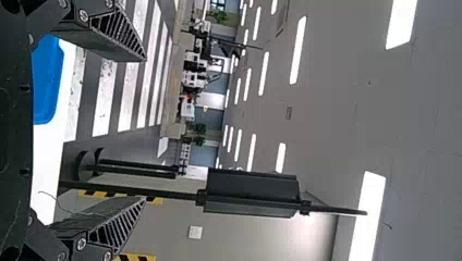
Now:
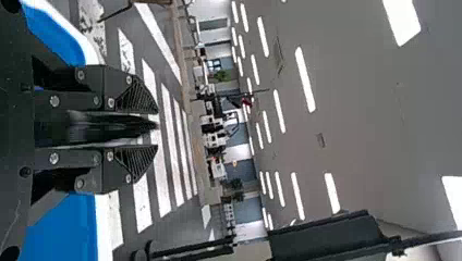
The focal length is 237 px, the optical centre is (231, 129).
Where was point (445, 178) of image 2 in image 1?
[366, 172]
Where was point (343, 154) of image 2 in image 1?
[302, 131]
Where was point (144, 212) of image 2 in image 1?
[102, 120]
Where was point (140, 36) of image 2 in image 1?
out of view
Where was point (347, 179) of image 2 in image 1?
[296, 153]
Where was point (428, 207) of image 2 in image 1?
[346, 191]
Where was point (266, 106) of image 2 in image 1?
[253, 64]
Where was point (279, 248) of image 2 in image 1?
[213, 183]
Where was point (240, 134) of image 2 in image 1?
[219, 83]
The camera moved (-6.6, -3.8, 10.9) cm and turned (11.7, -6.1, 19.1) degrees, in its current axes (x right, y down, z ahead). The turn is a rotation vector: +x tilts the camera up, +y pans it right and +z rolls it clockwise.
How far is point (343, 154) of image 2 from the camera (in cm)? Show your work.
In image 1: (302, 131)
Lens distortion: small
Without the rotation = (302, 131) rotated by (-11.7, 6.1, -19.1) degrees = (336, 151)
Disparity in x = 336 - 343 = -7 px, too small to triangulate
Depth ≈ 339.6 cm
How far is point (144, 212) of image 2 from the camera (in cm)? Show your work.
In image 1: (102, 120)
Lens distortion: small
Without the rotation = (102, 120) rotated by (-11.7, 6.1, -19.1) degrees = (141, 205)
Disparity in y = 205 - 212 = -7 px, too small to triangulate
Depth ≈ 237.2 cm
